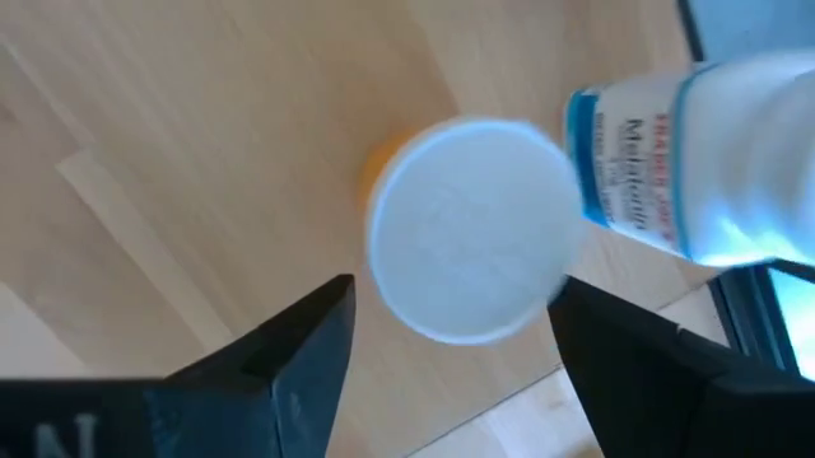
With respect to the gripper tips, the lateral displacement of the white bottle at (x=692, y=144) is 57 mm to the right.
